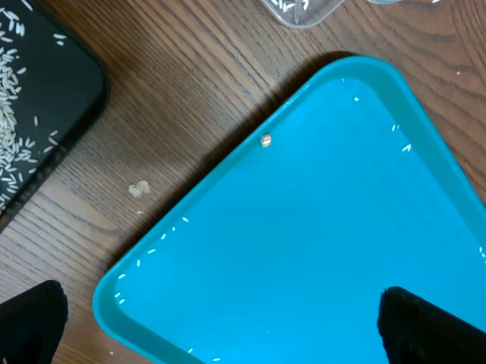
Question: Is the black tray at (64, 80) higher or lower than the gripper's aim point in the wrist camera, and by what distance? Answer in cm. Count down as positive.
Answer: -4.0

Question: am i left of the teal tray at (338, 213)
True or false?
Answer: True

Question: If the gripper moves 8.2 cm in the direction it points, is it still short of the teal tray at (338, 213), or not? True or false?
Answer: True

Question: If I wanted my jaws lined up with the black tray at (64, 80), how far would I slide sideways? Answer in cm. Use signs: + is right.
Answer: -10.1

Question: Distance from the jaw tips to the black tray at (64, 80) along the approach axis? Answer in cm.
Answer: 14.5

